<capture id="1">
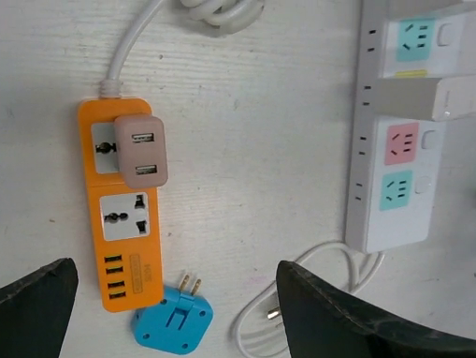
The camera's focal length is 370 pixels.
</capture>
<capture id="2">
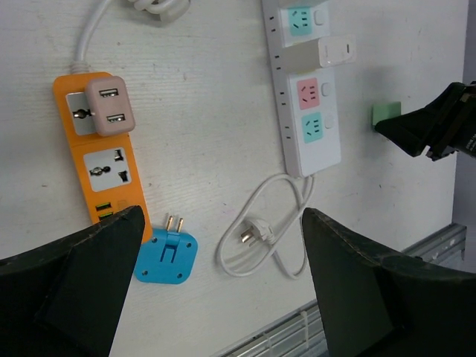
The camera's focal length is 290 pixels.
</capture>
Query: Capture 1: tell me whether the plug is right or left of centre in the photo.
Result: left
